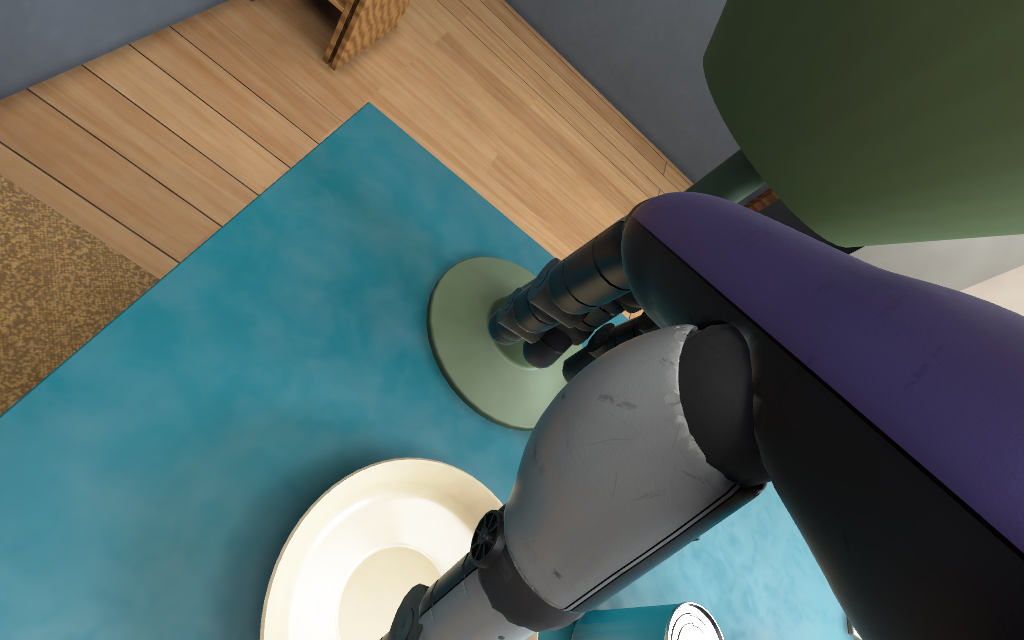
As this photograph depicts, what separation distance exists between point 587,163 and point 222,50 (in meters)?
1.448

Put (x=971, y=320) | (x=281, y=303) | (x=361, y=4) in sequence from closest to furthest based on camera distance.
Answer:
(x=971, y=320)
(x=281, y=303)
(x=361, y=4)

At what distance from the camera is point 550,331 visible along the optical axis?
1.134 ft

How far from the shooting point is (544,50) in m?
2.637

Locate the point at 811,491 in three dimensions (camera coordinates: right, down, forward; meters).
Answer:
(0.053, 0.030, 0.095)

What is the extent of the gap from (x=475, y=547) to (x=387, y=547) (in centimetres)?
27.1

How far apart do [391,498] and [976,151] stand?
399 mm

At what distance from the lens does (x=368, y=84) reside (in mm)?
1792

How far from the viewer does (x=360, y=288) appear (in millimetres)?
500

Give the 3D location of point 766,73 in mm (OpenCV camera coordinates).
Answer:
(127, -123, 271)

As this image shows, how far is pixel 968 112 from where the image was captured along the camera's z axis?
212 mm

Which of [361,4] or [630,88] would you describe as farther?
[630,88]

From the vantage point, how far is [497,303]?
0.557m

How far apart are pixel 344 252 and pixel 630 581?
1.409 ft

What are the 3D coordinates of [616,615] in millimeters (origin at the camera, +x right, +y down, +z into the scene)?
(87, 245, 449)

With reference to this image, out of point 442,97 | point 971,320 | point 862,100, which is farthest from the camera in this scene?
point 442,97

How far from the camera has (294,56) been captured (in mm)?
1653

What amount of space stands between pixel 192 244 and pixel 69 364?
0.992m

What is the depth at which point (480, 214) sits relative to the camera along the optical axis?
643 mm

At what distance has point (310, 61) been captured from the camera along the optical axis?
66.28 inches

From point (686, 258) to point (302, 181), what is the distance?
0.453 m

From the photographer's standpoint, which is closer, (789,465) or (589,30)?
(789,465)

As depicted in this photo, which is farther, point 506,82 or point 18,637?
point 506,82
